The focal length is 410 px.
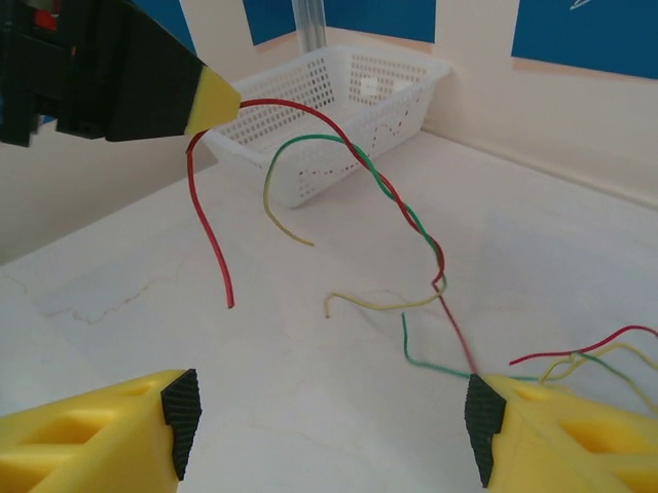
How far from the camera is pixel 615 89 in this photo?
1.483ft

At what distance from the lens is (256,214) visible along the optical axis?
21.72 inches

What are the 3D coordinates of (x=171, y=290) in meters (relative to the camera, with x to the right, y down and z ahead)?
(-0.179, 0.050, 0.464)

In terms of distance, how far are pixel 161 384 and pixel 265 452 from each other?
269 mm

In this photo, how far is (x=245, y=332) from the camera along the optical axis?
1.330 ft

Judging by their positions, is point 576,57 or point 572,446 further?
point 576,57

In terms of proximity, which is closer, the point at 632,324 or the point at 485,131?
the point at 632,324

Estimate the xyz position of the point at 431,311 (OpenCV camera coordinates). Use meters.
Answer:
(0.102, 0.064, 0.394)

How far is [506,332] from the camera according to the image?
365 mm

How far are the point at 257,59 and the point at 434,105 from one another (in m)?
0.330

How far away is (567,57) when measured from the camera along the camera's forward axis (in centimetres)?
47.2

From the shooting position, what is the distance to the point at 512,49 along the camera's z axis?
1.691ft

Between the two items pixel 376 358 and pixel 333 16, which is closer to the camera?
pixel 376 358

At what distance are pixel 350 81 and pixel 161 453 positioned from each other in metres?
0.750

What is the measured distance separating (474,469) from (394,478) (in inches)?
2.26

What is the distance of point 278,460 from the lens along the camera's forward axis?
30.9 centimetres

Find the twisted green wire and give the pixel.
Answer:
(313, 137)

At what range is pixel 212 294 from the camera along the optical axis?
1.475 ft
